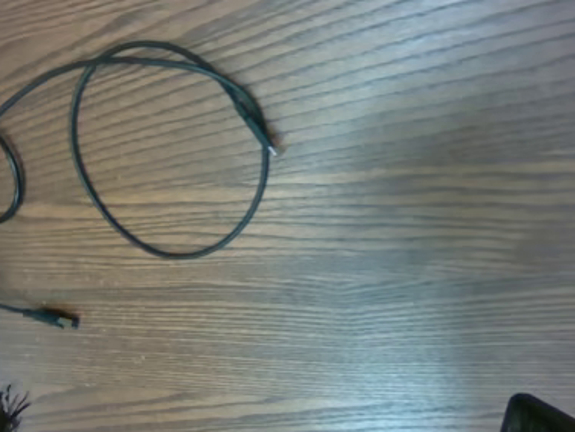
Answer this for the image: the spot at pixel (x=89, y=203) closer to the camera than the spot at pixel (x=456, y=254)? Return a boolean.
false
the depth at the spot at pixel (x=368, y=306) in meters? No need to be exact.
That's 0.33 m.
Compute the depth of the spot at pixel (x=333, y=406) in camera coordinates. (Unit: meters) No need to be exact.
I'd estimate 0.36 m.
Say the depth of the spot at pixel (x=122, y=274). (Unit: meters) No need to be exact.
Estimated at 0.38 m.
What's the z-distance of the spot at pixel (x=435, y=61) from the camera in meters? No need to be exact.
I'd say 0.29 m.
